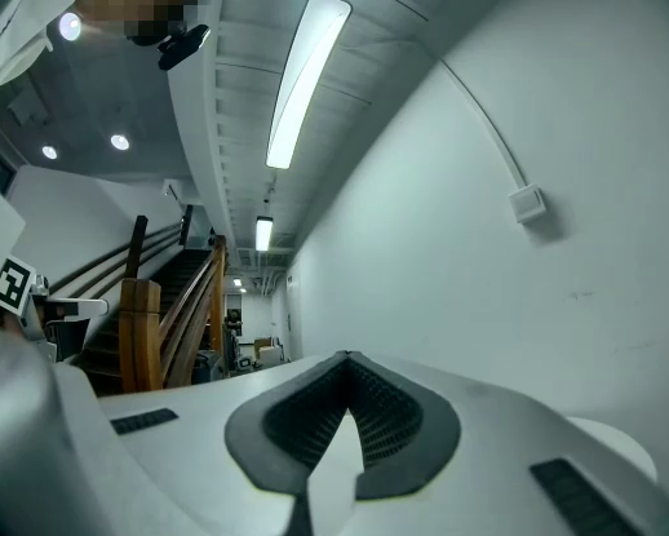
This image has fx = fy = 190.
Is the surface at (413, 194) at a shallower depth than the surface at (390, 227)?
yes
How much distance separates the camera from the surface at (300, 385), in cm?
7.7
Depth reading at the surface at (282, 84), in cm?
79.9
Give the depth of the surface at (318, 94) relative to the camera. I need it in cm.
117.3
